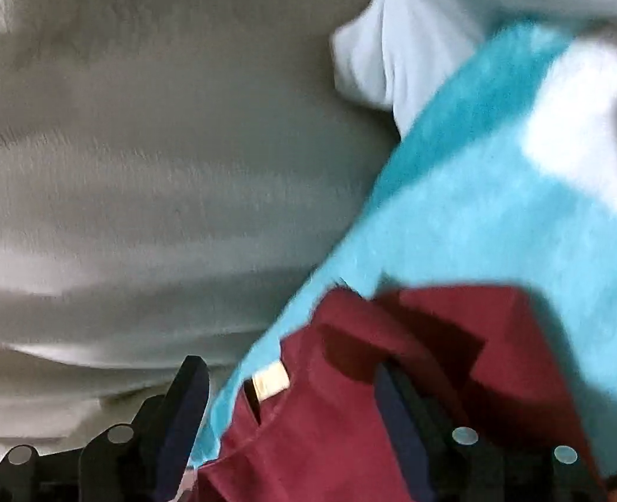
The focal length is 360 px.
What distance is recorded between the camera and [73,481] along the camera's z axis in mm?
56

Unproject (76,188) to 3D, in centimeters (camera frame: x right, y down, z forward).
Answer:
(-13.9, -3.9, 18.4)

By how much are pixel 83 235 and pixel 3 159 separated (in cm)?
8.2

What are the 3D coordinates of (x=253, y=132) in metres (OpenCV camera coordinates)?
(-0.033, -0.073, 0.213)

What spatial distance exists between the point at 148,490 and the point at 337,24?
22.1 cm

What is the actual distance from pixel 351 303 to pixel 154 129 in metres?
0.142

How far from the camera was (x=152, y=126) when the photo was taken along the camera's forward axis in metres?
0.180

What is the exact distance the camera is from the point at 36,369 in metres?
0.329

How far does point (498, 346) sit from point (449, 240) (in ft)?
0.141

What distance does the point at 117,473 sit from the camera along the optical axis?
5.7cm

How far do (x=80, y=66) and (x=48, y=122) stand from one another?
0.035 meters

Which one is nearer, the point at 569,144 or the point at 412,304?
the point at 569,144

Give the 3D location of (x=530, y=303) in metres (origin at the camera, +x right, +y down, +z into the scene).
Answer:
(0.068, 0.015, 0.095)

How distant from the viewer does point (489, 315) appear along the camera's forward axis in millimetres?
105

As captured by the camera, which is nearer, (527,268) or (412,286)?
(527,268)

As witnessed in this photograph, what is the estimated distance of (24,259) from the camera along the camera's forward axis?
19.8cm

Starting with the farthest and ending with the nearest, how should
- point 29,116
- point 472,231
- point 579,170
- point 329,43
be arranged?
point 329,43 → point 29,116 → point 472,231 → point 579,170

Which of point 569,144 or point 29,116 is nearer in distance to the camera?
point 569,144

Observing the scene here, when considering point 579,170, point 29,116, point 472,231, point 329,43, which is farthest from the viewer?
point 329,43

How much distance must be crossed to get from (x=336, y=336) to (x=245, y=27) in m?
0.160

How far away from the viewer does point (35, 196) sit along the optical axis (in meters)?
0.171

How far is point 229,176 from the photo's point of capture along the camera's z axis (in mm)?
228

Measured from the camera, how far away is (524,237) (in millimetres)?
96
